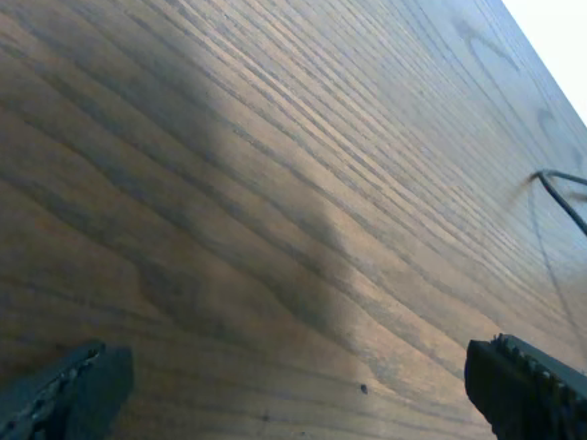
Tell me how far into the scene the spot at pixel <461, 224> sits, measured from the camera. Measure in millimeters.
236 mm
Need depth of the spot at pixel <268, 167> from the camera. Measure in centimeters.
14.8 cm
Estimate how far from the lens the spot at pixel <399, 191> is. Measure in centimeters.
20.1 cm
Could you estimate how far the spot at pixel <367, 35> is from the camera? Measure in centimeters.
21.0 cm
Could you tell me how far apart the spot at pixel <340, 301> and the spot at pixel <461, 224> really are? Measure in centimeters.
11.0 cm
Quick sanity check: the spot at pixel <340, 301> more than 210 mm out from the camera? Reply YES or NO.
NO
